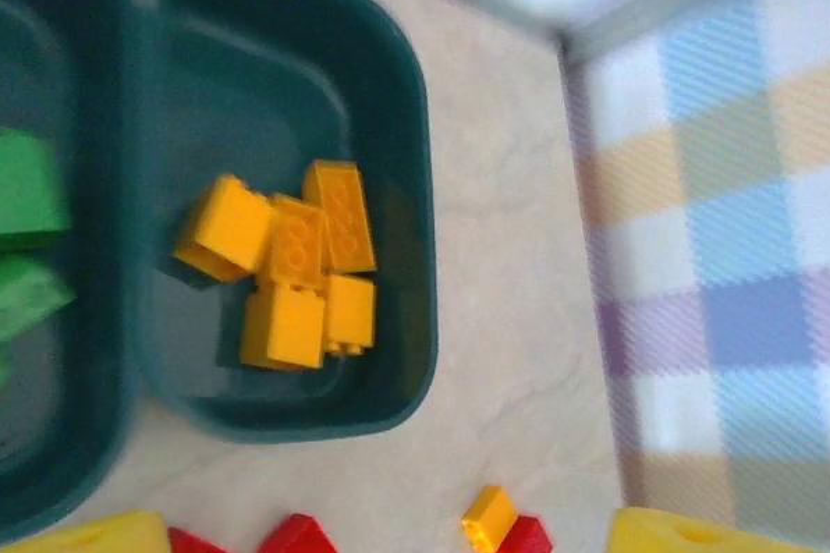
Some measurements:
**Going to the green brick at column 10, row 291 and then back again, does the gripper move rightward first, in the camera's view?**
no

**Should a planner that only sees the right half of the picture be able to grasp the green brick at column 10, row 291?**
no

